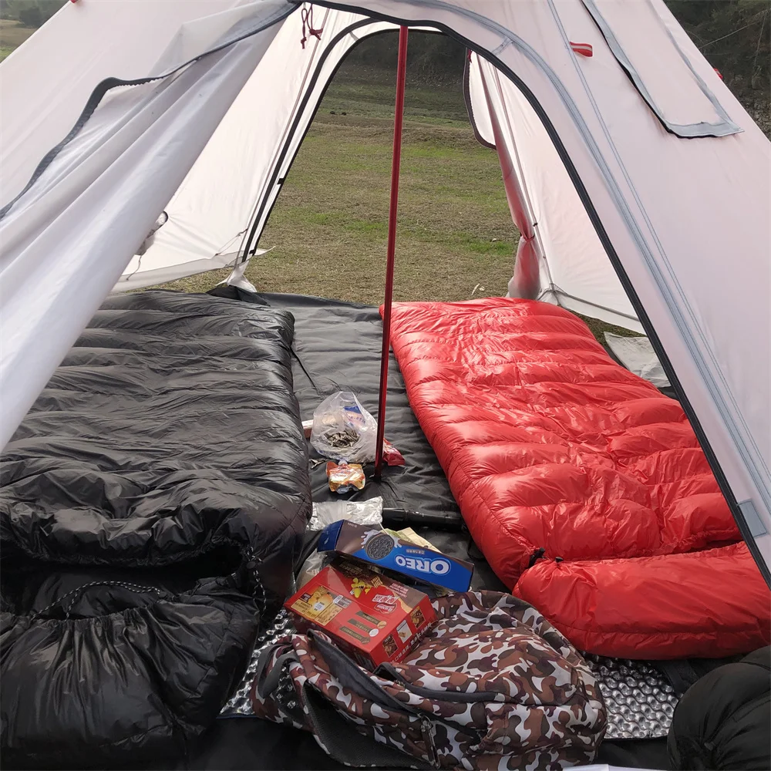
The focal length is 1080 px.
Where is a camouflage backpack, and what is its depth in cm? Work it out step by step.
Location: (442, 693)
Edge pixels: (251, 693), (600, 696)
Apparent span = √((600 − 251)² + (696 − 693)²) = 349 px
Physical span ≈ 42.7 cm
Distance = focal length × physical span / apparent span = 1080 × 42.7 / 349 = 132.1 cm
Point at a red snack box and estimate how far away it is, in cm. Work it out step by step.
Location: (362, 613)
Edge pixels: (294, 594), (425, 630)
Apparent span = √((425 − 294)² + (630 − 594)²) = 136 px
Physical span ≈ 18.1 cm
Distance = focal length × physical span / apparent span = 1080 × 18.1 / 136 = 143.7 cm
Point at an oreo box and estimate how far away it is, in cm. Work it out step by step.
Location: (395, 555)
Edge pixels: (321, 532), (469, 580)
Apparent span = √((469 − 321)² + (580 − 532)²) = 156 px
Physical span ≈ 21.8 cm
Distance = focal length × physical span / apparent span = 1080 × 21.8 / 156 = 150.9 cm
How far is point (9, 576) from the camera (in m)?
1.375
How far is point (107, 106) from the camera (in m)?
1.350
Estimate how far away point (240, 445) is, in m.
1.634
